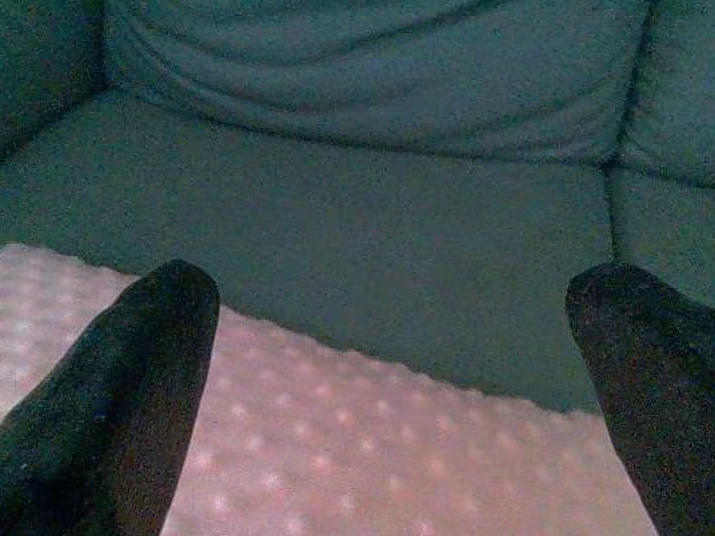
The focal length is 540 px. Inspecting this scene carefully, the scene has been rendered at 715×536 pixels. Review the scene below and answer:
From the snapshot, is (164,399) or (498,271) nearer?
(164,399)

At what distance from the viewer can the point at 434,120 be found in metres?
0.421

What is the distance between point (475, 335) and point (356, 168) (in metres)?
0.168

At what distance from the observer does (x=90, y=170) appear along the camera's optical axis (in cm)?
42.6

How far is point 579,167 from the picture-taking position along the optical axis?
0.450 m

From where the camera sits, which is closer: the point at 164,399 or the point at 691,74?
the point at 164,399

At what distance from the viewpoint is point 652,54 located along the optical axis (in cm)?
41.6

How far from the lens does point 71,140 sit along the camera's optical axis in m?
0.447

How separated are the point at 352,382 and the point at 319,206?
0.637ft

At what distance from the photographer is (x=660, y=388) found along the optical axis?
76 millimetres

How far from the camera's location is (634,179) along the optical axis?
0.449 metres

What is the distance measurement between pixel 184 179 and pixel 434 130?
0.660 feet

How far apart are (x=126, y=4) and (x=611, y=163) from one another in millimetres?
430

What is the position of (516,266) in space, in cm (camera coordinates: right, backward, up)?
(11.2, -38.2, 0.1)

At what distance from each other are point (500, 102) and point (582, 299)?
35.0cm

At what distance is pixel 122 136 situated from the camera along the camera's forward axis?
0.451 m

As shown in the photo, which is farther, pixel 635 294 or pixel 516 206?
pixel 516 206

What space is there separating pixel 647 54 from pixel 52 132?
49.5 centimetres

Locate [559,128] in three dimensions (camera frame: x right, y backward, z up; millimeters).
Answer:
(161, -426, 111)

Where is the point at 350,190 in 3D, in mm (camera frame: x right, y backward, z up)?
(-6, -417, 61)

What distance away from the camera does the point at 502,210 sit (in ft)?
1.356
